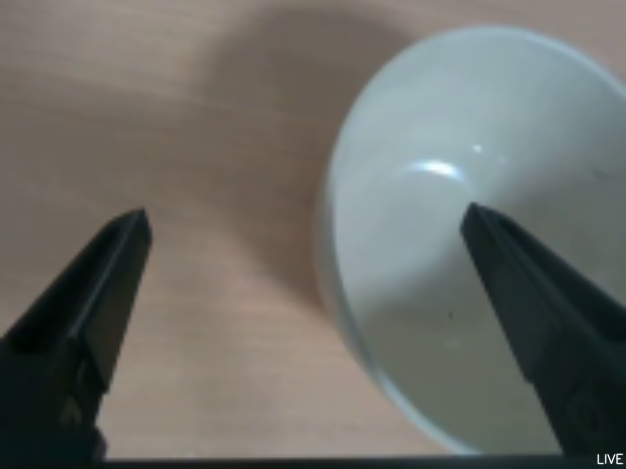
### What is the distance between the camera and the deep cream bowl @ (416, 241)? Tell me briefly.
Roughly 203 mm from the viewpoint.

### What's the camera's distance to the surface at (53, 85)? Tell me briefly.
Close to 166 mm.

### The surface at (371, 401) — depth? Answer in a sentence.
Its depth is about 180 mm.

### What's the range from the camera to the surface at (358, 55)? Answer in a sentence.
It's roughly 220 mm from the lens.

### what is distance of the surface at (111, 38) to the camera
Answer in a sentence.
The depth is 179 mm.

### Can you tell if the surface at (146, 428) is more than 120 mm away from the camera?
Yes.

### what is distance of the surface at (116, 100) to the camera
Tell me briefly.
Depth: 173 mm.

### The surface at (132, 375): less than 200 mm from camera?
Yes.

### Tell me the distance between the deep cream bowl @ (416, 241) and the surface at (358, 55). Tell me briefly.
Best guess: 100 mm.

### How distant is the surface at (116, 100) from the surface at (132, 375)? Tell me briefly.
Straight line: 113 mm.

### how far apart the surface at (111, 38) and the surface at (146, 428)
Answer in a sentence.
That's roughly 163 mm.

